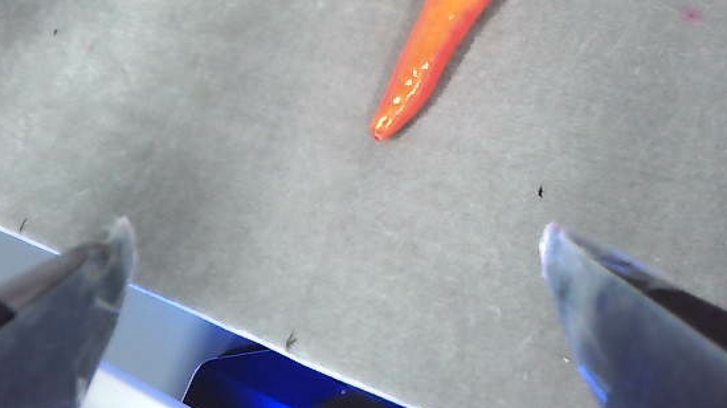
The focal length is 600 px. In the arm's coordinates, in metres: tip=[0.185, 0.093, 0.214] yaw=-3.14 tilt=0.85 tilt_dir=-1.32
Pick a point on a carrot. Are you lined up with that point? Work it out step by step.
Carrot: at (441, 29)
Going straight down, the gripper lands at: (442, 340)
Error right in the picture ≈ 0.014 m
Error up in the picture ≈ 0.170 m
Picture right, in the arm's axes = (cos(yaw), sin(yaw)) = (cos(-3.14), sin(-3.14)) = (-1.000, -0.002)
Picture up, in the arm's axes = (-sin(yaw), cos(yaw)) = (0.002, -1.000)
Move = error right × picture right + error up × picture up = 0.014 × (-1.000, -0.002) + 0.170 × (0.002, -1.000) = (-0.014, -0.170) m
New position = tip + move = (0.185, 0.093) + (-0.014, -0.170) = (0.171, -0.077) m
Length of the move = √((-0.014)² + (-0.170)²) = 0.171 m
Lined up (within 0.02 m)? 0.171 ≥ 0.02, so no
